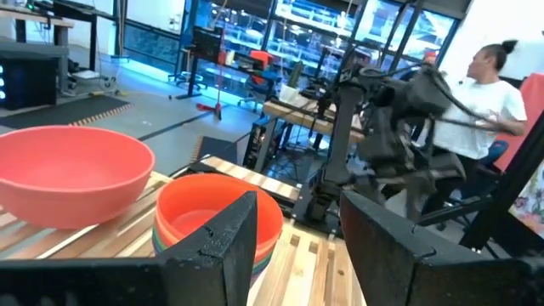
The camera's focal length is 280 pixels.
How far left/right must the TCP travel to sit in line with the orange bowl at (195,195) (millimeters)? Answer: Left: 95 millimeters
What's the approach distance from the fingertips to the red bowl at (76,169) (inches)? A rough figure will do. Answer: 9 inches
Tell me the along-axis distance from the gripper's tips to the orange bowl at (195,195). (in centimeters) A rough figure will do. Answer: 17 centimeters
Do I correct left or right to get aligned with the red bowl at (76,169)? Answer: Left
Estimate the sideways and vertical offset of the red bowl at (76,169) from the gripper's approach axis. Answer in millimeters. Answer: Left: 259 millimeters, down: 78 millimeters
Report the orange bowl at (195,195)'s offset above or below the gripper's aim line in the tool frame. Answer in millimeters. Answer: Down: 86 millimeters
